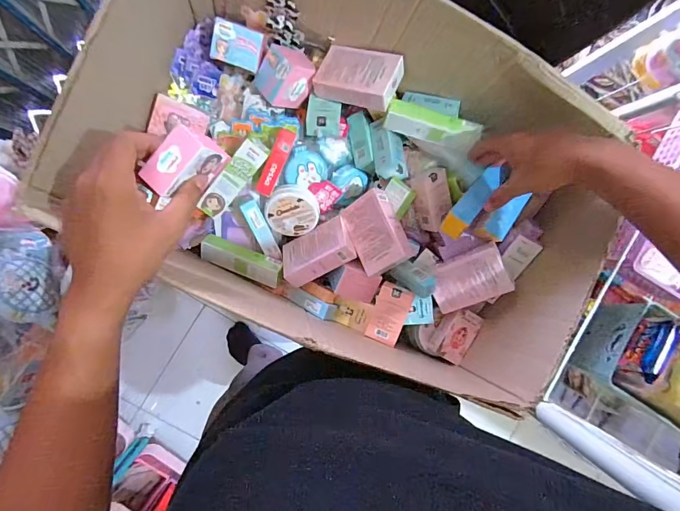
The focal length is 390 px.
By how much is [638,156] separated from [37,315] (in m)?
0.574

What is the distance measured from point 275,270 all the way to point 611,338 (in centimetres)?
43.2

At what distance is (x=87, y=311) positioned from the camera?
1.011 feet

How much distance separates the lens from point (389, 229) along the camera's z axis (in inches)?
20.58

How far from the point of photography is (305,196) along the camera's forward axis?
554 mm

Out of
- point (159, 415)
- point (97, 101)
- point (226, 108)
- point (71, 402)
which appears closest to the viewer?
point (71, 402)

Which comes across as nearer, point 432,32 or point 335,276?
point 432,32

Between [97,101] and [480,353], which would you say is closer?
[97,101]

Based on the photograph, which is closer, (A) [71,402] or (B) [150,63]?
(A) [71,402]

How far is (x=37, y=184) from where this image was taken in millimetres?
351

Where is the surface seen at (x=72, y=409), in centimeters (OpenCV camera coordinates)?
(-20.3, 11.7, 29.6)

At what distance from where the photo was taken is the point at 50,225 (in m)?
0.359

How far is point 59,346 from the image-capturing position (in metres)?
0.303

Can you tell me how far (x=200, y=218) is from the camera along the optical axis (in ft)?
1.912

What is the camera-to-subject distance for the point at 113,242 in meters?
0.314

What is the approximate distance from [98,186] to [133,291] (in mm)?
89

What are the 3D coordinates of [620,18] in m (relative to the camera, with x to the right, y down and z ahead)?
(0.265, -0.223, 0.369)

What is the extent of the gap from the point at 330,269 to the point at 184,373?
981 millimetres

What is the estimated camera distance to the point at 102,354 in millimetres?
317

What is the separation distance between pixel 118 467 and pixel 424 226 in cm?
110.4

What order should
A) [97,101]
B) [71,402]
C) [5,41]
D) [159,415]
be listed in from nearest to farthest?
[71,402] → [97,101] → [5,41] → [159,415]

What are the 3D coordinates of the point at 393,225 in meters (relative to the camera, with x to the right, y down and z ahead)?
(0.073, -0.041, 0.532)

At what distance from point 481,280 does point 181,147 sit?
40.6 cm
